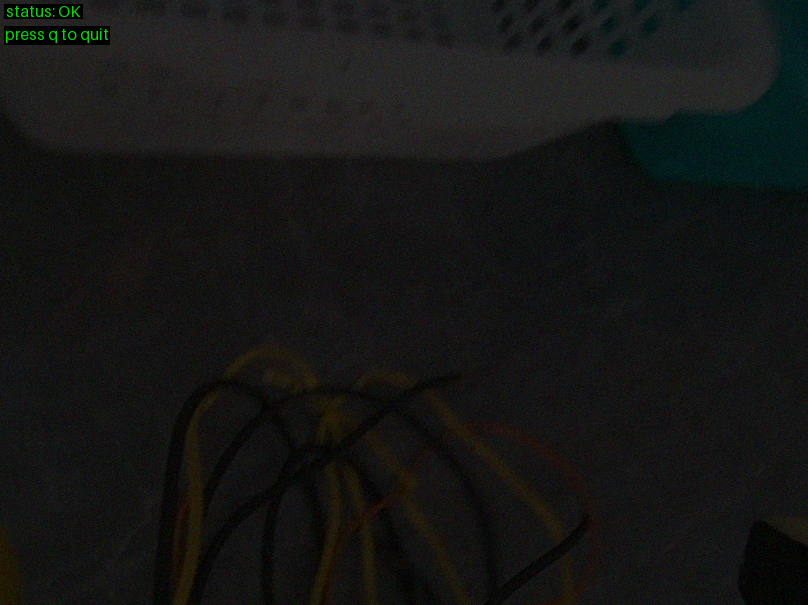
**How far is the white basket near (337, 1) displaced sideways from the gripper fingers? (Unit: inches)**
0.7 inches to the left

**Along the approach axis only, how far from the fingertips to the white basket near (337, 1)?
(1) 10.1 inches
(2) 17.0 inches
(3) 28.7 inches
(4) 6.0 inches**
1

